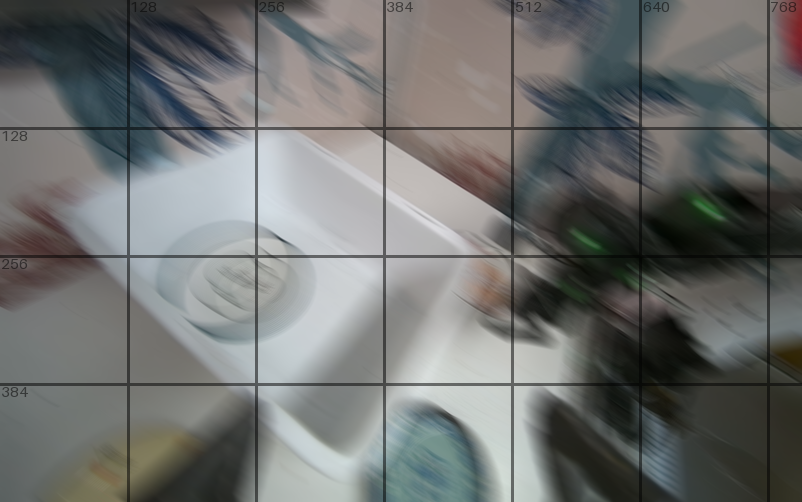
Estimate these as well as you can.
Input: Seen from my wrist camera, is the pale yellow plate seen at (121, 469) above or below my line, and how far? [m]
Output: 0.237 metres down.
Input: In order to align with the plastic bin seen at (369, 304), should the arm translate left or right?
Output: Left.
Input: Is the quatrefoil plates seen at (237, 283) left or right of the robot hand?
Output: Left.
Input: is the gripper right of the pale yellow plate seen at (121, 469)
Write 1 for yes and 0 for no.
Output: 1
